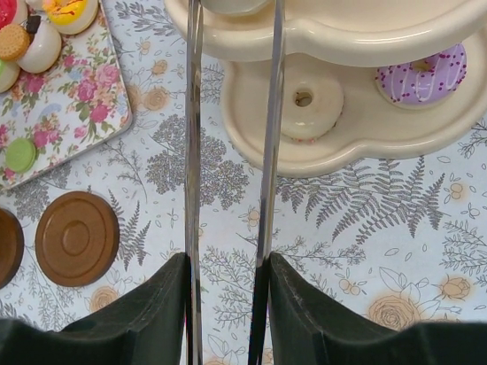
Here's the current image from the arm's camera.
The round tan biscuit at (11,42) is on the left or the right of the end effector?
left
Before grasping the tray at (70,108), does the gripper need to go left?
Yes
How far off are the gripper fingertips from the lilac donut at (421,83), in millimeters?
240
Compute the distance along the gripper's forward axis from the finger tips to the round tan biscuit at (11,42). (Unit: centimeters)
35.1
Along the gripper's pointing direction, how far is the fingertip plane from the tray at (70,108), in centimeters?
30.1
